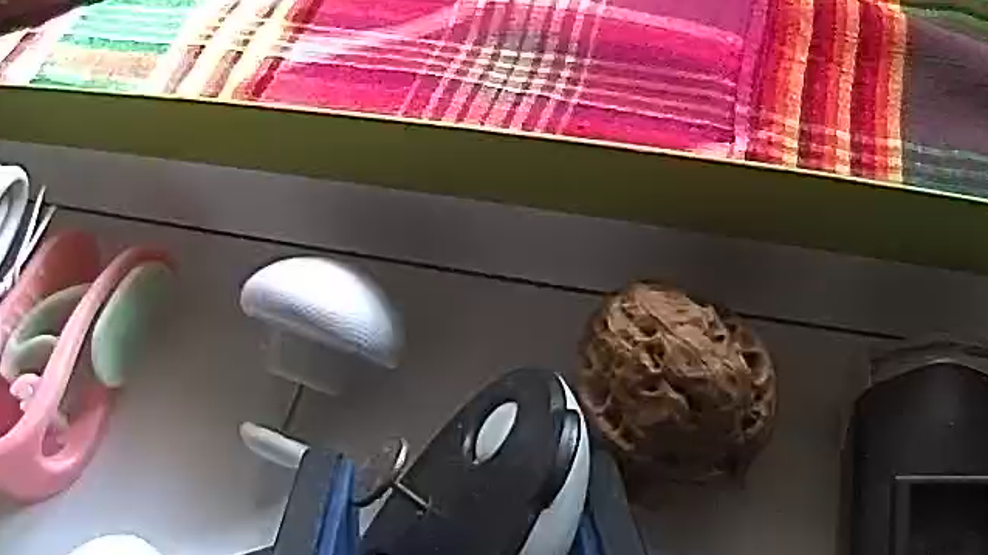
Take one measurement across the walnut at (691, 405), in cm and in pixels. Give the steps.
Real size ≈ 2.9 cm
Opposite edges: (623, 290), (733, 476)
Size in pixels = √((733 - 623)² + (476 - 290)²) = 216 px
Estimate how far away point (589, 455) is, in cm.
10.1
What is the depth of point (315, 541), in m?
0.098
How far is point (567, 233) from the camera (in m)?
0.141
